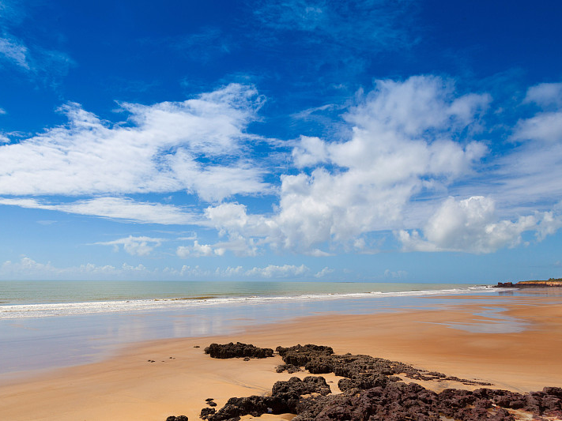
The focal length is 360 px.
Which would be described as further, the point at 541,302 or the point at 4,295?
the point at 4,295

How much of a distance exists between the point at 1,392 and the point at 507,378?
39.5ft

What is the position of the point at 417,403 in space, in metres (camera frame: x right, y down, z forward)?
(2.45, 3.47, 6.52)

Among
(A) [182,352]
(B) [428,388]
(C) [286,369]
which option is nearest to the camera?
(B) [428,388]

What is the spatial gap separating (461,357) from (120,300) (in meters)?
42.7

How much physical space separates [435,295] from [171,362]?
58966 millimetres

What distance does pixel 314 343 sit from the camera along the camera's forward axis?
569 inches

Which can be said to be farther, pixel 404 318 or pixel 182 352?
pixel 404 318

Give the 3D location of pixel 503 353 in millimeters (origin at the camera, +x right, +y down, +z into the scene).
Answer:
(7487, 4857, 12308)

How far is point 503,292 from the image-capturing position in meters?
72.0

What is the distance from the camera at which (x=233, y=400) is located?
22.2 feet

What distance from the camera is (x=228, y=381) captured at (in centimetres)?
894

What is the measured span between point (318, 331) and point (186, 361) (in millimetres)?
8181

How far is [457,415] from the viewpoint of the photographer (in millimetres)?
6200

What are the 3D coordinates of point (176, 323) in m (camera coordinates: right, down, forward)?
(-6.15, 6.71, 21.27)

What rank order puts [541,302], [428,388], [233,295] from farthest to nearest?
[233,295], [541,302], [428,388]

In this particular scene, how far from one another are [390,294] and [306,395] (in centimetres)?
6189

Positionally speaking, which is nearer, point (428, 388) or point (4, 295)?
point (428, 388)

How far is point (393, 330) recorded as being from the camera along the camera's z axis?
708 inches

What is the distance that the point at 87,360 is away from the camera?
11537 millimetres

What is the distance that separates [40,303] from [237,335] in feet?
106

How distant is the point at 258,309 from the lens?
105 feet

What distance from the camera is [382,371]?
9.19 m
